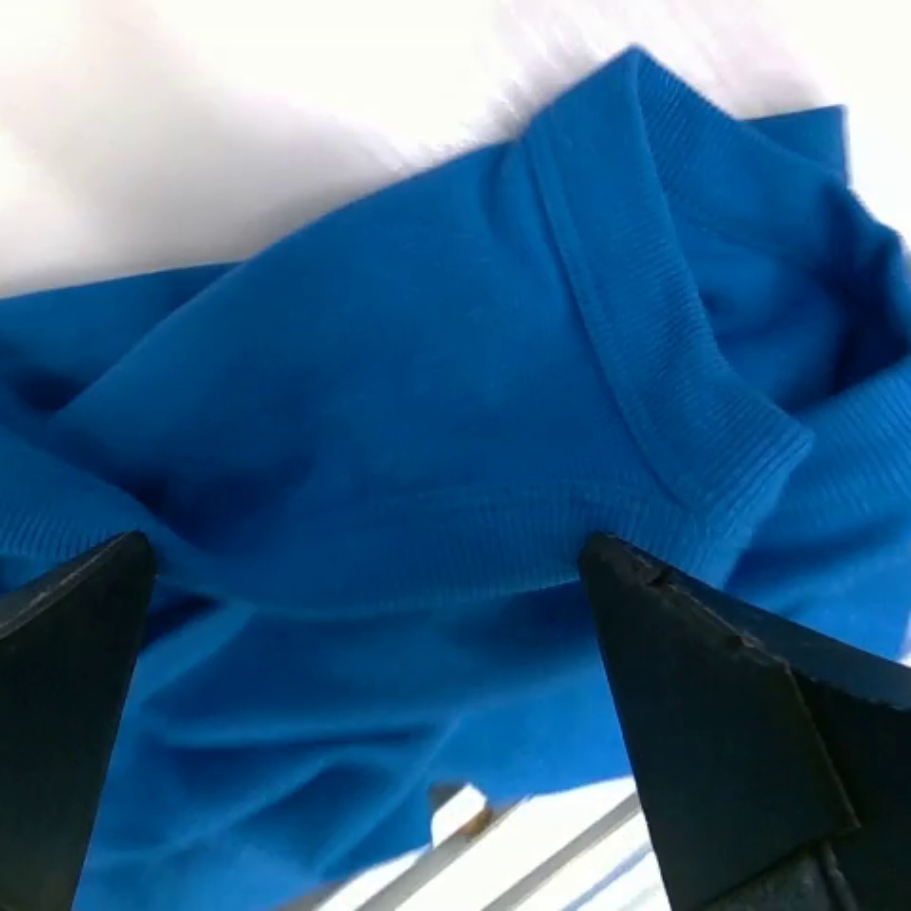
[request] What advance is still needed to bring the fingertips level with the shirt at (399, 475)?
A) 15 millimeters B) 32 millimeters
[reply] A
